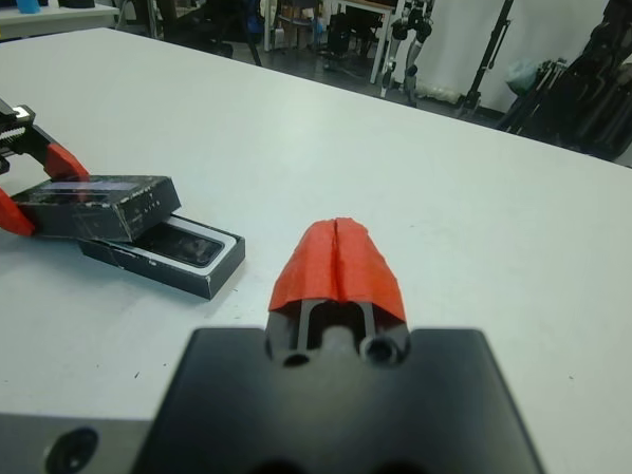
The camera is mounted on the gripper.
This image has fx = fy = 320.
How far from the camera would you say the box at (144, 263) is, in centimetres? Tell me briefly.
The camera is 21.6 centimetres from the box at (144, 263).
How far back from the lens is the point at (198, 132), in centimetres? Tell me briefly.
It's roughly 41.2 centimetres from the lens.
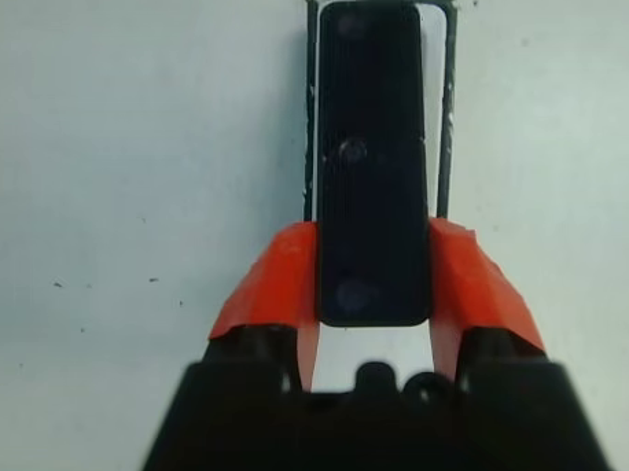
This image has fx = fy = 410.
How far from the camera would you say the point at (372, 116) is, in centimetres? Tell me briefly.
The camera is 11.3 centimetres from the point at (372, 116).
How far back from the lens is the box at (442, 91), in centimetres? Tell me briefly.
It's roughly 13.0 centimetres from the lens.
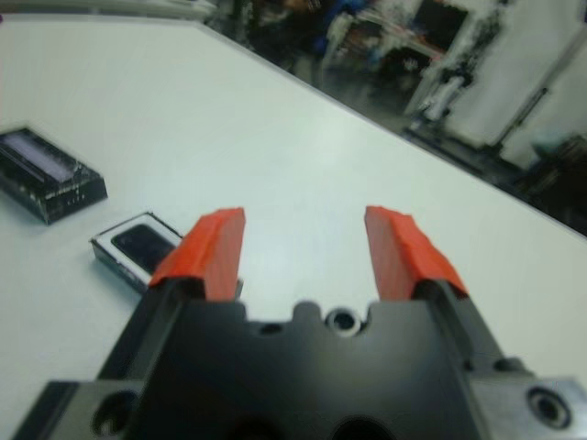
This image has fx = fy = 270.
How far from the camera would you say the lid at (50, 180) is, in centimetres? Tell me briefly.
The camera is 21.2 centimetres from the lid at (50, 180).
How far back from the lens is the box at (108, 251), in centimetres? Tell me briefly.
It's roughly 19.1 centimetres from the lens.
